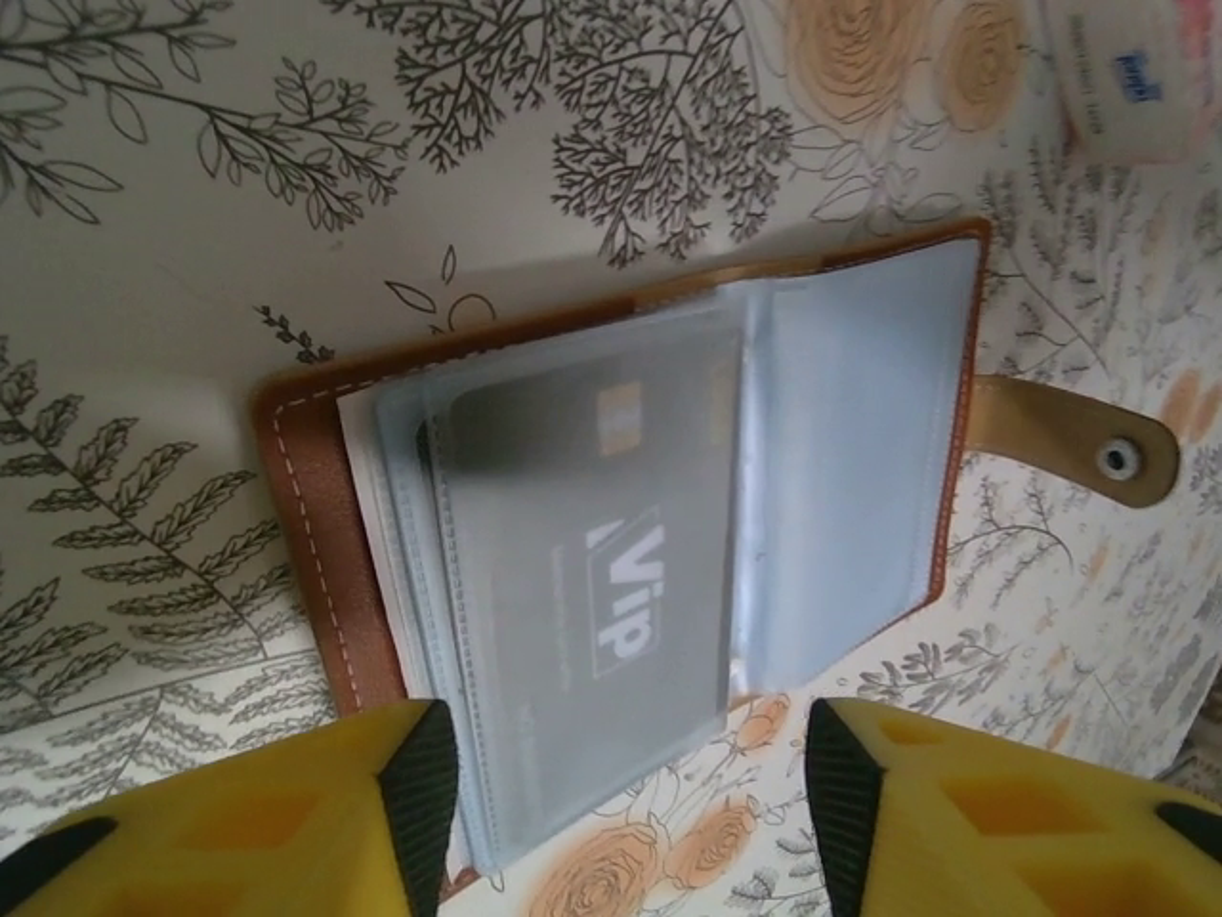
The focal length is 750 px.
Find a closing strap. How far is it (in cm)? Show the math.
Position in the image: (1070, 440)
Edge pixels: (1058, 477), (1086, 397)
Size in pixels = √((1086 − 1058)² + (477 − 397)²) = 85 px
Real size ≈ 2.0 cm
Depth = focal length × real size ÷ size in pixels = 750 × 2.0 ÷ 85 = 17.6 cm
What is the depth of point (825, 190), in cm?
14.0
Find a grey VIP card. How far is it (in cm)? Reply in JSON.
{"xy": [594, 554], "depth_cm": 12.2}
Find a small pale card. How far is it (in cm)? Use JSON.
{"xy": [1127, 79], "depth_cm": 16.0}
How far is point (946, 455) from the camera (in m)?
0.182
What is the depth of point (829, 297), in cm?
13.8
